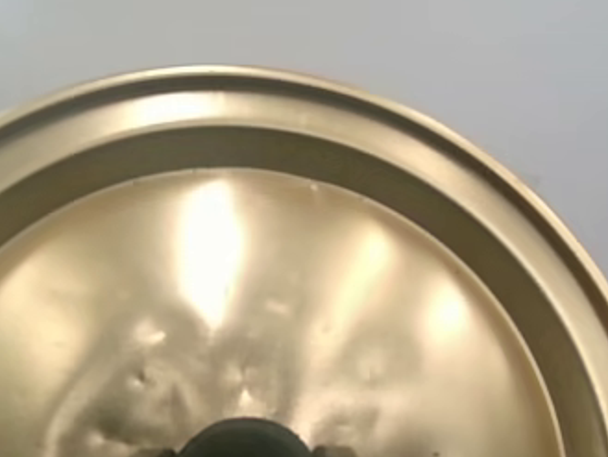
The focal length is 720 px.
> How far off is the gold lid at (91, 339) from whoever took this picture? Report lengths in cm. Reply in plain English.
Somewhere near 15.1 centimetres.
> The gold lid at (91, 339) is how far from the spot at pixel (13, 350)? Report lengths in cm. Reply in plain English.
Around 1.6 centimetres.
> From where this photo was taken, how far away is the spot at pixel (357, 43)? Report lengths in cm. Reply in plain English.
It's 39.5 centimetres away.
> Depth estimate for the spot at pixel (337, 39), please. Report lengths in cm. Reply in plain English.
Around 39.6 centimetres.
> farther from camera: the spot at pixel (193, 343) than the spot at pixel (501, 26)? (Y/N)
N.
> Please tell me the depth of the spot at pixel (472, 89) as seen from the camera. Report lengths in cm. Reply in plain English.
Roughly 37.9 centimetres.
